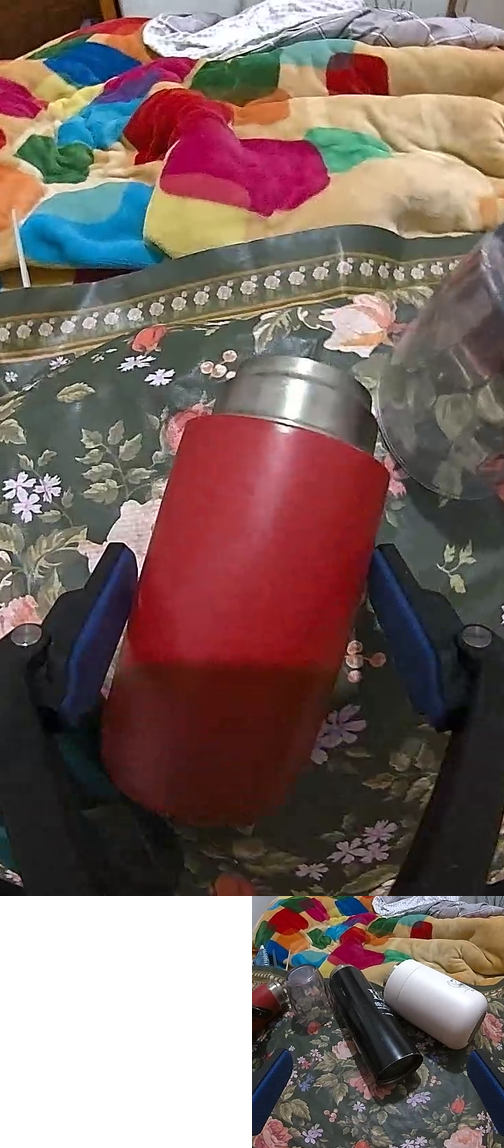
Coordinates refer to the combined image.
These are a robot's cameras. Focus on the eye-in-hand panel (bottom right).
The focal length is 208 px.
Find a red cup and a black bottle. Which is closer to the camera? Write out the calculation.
Red cup: pixel (262, 996), depth ≈ 31.3 cm
Black bottle: pixel (374, 1026), depth ≈ 24.0 cm
Compare the depths: 24.0 < 31.3
Answer: black bottle
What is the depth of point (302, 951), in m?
0.673
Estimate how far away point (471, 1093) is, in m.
0.220
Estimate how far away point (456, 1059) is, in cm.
26.0
